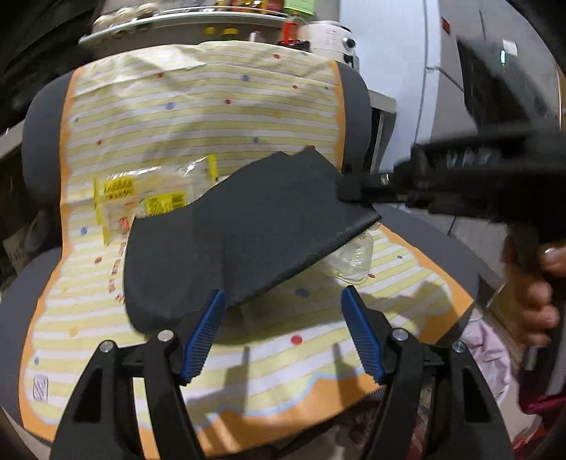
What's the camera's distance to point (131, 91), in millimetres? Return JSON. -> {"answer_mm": 241}
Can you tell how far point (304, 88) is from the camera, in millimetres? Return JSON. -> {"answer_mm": 362}
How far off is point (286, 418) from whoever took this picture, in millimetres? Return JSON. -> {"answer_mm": 118}
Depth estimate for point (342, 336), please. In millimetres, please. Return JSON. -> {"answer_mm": 178}
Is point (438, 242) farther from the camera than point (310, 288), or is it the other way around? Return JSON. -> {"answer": "point (438, 242)"}
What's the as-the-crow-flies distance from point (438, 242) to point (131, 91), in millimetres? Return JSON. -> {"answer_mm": 623}
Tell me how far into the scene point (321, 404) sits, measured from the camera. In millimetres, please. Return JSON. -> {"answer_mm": 128}
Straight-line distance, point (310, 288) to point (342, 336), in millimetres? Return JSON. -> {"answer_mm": 68}
